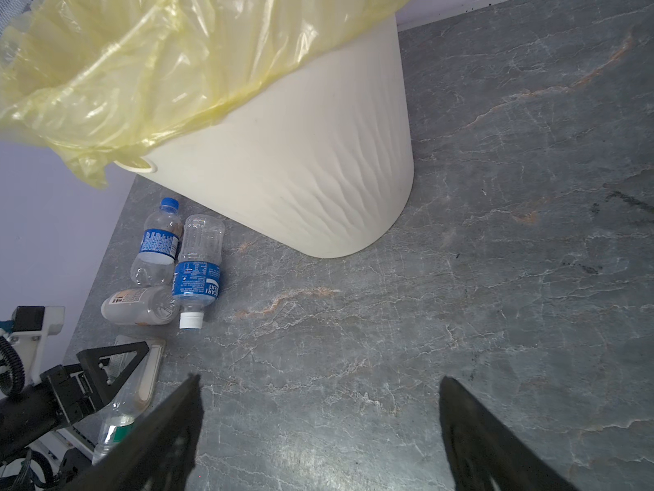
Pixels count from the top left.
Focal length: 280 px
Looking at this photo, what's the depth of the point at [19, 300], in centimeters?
53.0 centimeters from the camera.

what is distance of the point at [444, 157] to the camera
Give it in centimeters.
It's 35.0 centimeters away.

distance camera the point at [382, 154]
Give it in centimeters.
Somewhere near 23.6 centimeters.

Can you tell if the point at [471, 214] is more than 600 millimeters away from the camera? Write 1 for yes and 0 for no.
0

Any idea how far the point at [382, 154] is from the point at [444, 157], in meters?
About 0.154 meters apart.

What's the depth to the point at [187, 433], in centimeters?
I'd say 8.6 centimeters.

